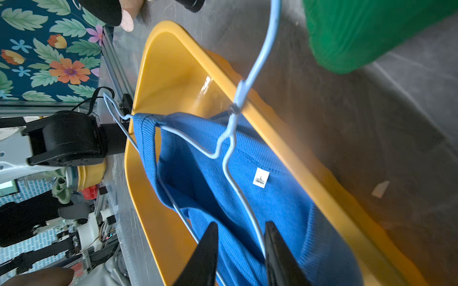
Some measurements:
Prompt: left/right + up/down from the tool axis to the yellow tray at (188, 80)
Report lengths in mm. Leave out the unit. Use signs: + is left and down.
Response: (+62, -60)

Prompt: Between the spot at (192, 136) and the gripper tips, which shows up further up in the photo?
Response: the spot at (192, 136)

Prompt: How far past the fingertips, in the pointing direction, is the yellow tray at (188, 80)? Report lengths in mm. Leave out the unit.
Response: 147

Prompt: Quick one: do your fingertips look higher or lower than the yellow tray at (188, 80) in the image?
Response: lower

